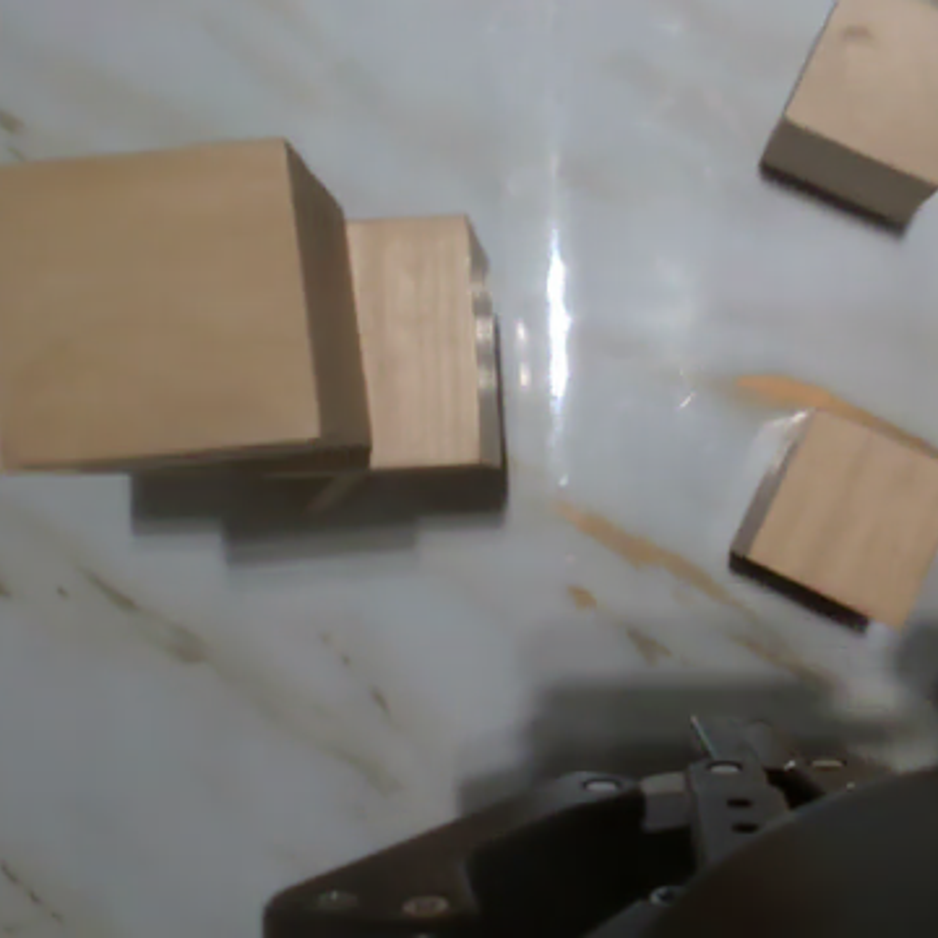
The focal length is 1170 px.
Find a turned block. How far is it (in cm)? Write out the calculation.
Pixel: (858, 498)
Endpoints: (815, 592), (886, 435)
Size in the image = √((886 - 815)² + (592 - 435)²) = 172 px
Actual size ≈ 5.0 cm
Distance = focal length · actual size / size in the image = 1170 · 5.0 / 172 = 34.0 cm
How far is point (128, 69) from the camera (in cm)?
40.1
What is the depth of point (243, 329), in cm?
22.2
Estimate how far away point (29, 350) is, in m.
0.223
